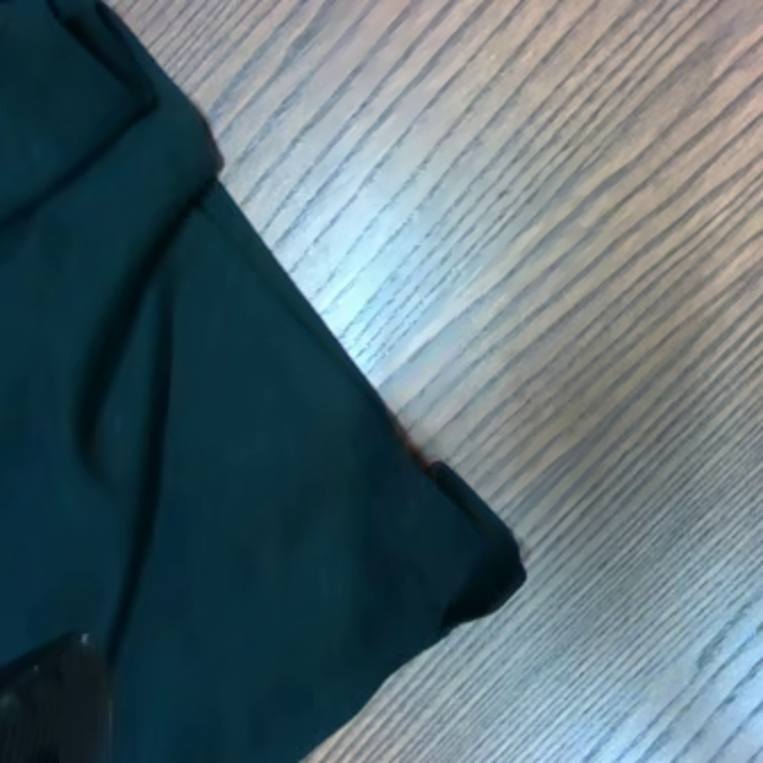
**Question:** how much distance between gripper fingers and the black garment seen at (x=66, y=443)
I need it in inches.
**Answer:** 9.7 inches

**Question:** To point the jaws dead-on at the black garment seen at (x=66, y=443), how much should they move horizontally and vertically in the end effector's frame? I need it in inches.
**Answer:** left by 6.0 inches / down by 2.5 inches

